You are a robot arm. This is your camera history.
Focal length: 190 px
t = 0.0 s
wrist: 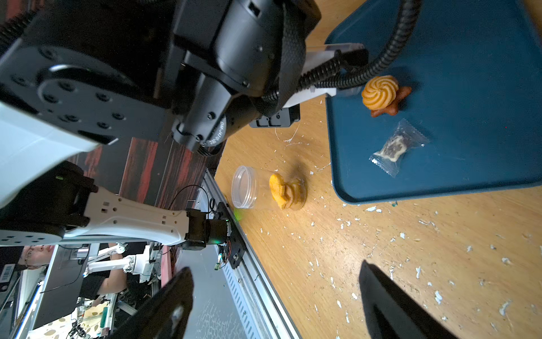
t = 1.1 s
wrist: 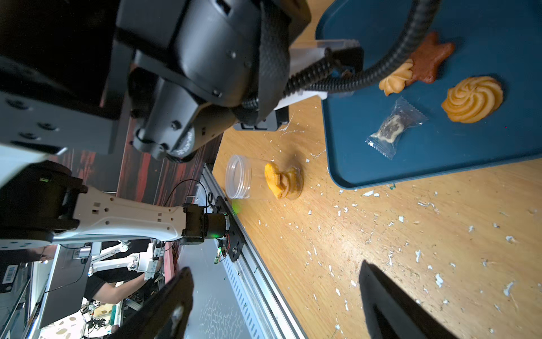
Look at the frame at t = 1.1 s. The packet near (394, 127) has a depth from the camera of 21.9 centimeters.
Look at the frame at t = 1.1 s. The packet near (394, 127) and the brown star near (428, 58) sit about 7.4 centimeters from each other.
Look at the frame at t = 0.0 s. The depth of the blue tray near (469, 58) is 20.7 centimeters.
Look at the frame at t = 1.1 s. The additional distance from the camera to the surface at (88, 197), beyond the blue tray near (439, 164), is 8.4 centimeters.
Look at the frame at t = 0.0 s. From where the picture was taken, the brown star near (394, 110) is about 24.6 centimeters away.
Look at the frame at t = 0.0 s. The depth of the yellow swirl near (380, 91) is 22.9 centimeters.
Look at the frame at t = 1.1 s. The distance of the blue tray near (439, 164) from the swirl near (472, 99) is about 6.1 centimeters.
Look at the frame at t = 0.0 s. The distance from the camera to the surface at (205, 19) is 10.1 centimeters.
